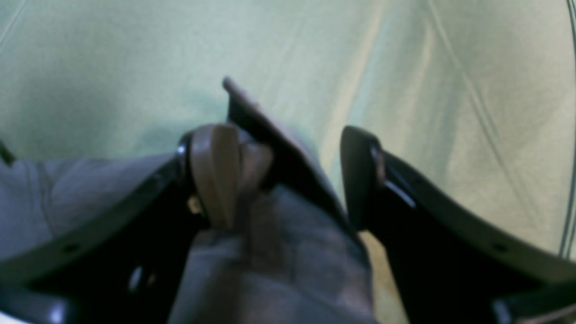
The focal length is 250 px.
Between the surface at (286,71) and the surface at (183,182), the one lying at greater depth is the surface at (286,71).
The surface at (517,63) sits 6 in from the camera.
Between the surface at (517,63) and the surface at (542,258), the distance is 6 in.
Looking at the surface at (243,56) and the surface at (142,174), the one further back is the surface at (243,56).
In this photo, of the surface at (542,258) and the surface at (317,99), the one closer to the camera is the surface at (542,258).
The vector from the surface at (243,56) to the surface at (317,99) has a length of 2 in.
